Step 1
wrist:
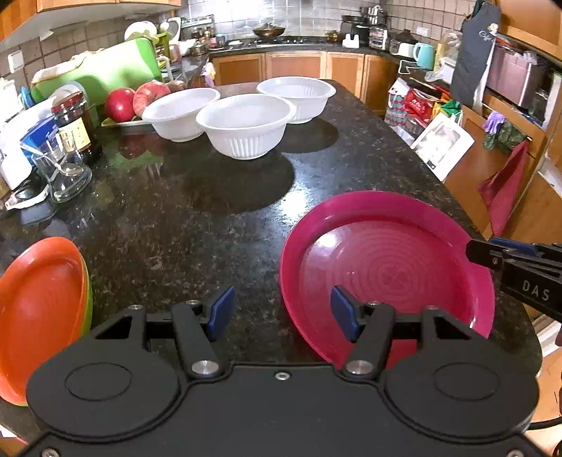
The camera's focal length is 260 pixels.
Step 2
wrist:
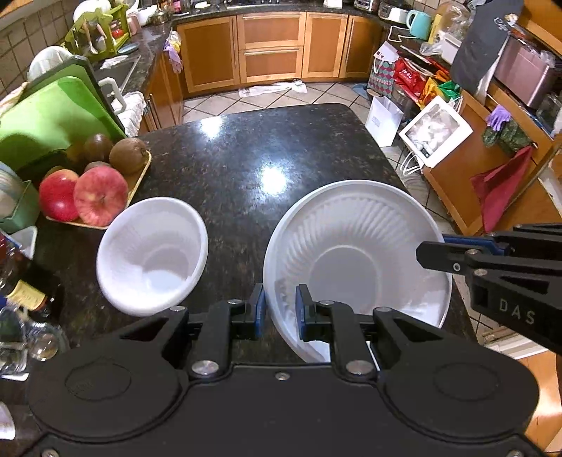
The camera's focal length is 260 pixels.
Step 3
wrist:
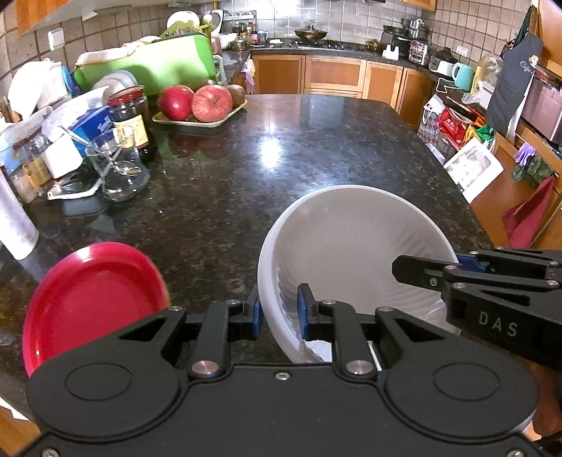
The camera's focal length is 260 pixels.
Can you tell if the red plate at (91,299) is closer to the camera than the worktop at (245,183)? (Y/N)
Y
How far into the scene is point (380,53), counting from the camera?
Approx. 225.5 centimetres
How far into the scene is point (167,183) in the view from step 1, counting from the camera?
Approx. 30.2 centimetres
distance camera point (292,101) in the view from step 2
Approx. 219.3 centimetres
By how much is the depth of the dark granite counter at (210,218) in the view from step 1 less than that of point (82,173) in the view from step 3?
6.4 centimetres
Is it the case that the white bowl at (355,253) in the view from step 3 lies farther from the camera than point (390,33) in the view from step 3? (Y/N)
N
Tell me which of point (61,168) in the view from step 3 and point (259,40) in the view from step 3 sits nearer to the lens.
Point (61,168) in the view from step 3
